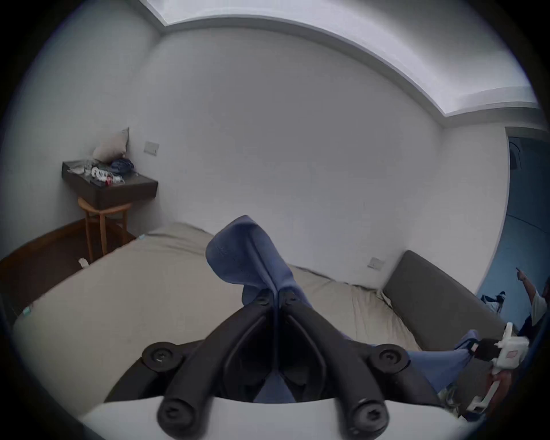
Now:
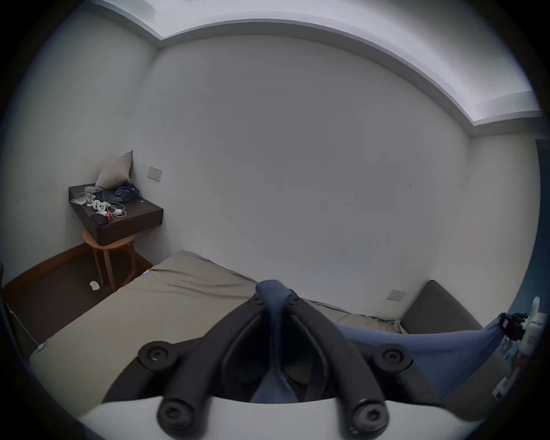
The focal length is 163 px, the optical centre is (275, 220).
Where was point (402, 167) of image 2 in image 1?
[375, 148]
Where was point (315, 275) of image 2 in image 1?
[301, 240]
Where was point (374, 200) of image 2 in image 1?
[351, 173]
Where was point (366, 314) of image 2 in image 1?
[349, 282]
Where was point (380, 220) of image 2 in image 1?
[357, 191]
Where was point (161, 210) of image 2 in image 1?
[156, 182]
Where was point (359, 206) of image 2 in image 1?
[339, 179]
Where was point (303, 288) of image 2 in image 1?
[289, 254]
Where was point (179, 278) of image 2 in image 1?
[174, 241]
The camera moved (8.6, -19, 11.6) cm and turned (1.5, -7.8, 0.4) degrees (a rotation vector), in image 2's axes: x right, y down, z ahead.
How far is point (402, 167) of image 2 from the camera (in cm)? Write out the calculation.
In image 1: (375, 148)
Lens distortion: too large to triangulate
Depth by eye ≈ 80.2 cm
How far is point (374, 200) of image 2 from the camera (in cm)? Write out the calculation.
In image 1: (351, 173)
Lens distortion: too large to triangulate
Depth by eye ≈ 88.2 cm
